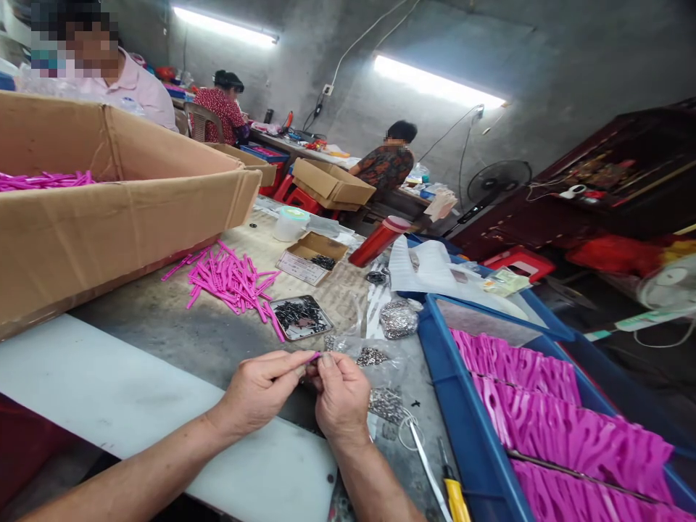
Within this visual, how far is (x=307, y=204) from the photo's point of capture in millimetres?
1519

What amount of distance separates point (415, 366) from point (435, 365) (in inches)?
1.28

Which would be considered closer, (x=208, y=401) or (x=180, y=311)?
(x=208, y=401)

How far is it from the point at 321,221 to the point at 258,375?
0.62 metres

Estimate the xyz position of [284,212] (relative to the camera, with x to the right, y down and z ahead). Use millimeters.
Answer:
(-153, -154, 525)

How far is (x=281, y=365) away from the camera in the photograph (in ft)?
0.72

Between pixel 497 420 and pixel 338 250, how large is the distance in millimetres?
462

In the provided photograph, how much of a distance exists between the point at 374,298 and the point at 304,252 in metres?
0.24

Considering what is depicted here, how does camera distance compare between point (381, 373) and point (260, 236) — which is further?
point (260, 236)

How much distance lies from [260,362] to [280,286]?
9.78 inches

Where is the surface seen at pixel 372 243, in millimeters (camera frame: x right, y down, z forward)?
(59, -60, 627)

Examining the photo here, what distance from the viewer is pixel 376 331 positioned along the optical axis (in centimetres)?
47.6

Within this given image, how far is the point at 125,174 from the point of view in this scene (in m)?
0.40

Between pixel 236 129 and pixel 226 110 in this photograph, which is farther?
pixel 236 129

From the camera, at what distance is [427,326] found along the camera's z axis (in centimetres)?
51.7

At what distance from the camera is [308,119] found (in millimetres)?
2447

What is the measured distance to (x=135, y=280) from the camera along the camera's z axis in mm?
286

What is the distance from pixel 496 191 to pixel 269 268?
7.905 ft

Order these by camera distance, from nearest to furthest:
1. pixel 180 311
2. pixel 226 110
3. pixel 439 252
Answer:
pixel 180 311, pixel 439 252, pixel 226 110

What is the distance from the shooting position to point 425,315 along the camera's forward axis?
0.53 m

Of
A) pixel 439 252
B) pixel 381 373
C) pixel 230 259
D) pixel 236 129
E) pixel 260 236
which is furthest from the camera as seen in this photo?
pixel 236 129

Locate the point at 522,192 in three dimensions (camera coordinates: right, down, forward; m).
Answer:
(1.401, -0.757, 2.325)

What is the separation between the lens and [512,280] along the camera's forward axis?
2.773 ft
